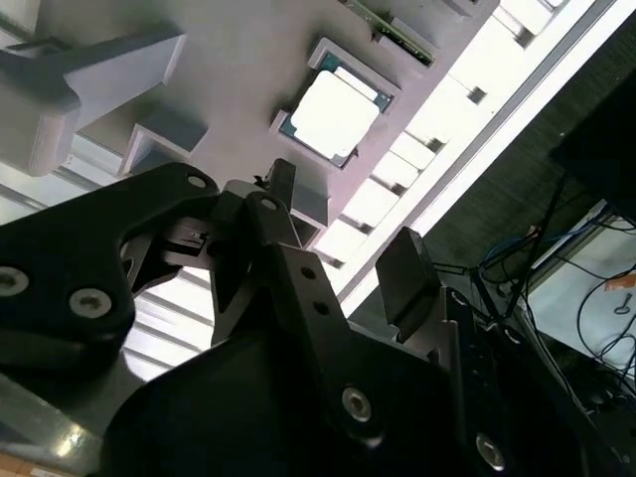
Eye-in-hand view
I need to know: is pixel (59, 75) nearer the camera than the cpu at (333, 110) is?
yes
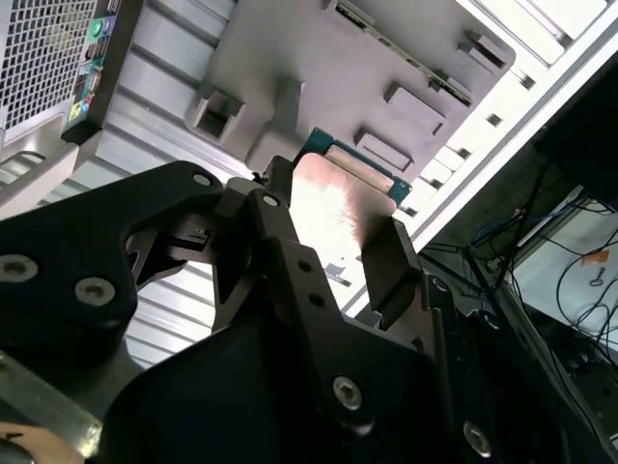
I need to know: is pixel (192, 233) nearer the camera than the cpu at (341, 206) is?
yes
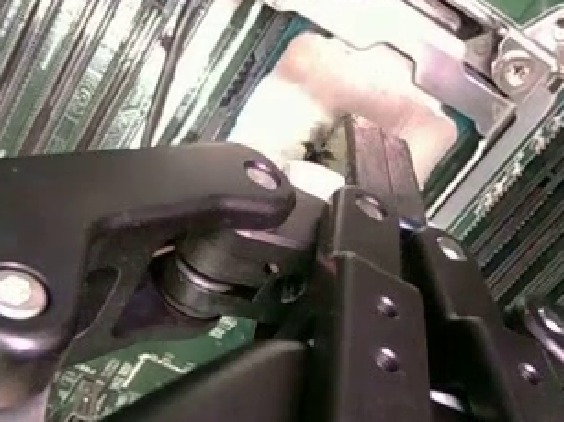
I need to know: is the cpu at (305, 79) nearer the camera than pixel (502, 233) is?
yes
